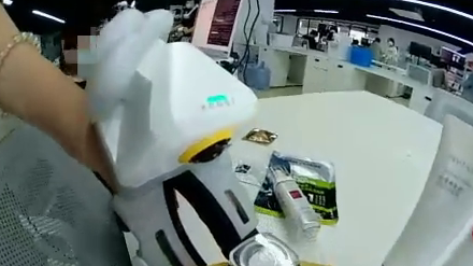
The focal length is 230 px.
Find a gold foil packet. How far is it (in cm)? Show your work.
Pixel: (259, 136)
Endpoints: (247, 133), (274, 140)
Size in pixels = sqrt((274 - 247)**2 + (140 - 133)**2) = 28 px
True size ~ 6.2 cm
Distance = focal length * true size / size in pixels = 230 * 6.2 / 28 = 50.9 cm
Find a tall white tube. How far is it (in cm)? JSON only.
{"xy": [440, 208], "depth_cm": 13.3}
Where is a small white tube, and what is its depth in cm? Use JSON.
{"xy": [292, 197], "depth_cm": 27.7}
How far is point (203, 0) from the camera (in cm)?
69.2
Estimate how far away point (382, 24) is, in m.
4.539
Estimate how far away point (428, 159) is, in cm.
46.9
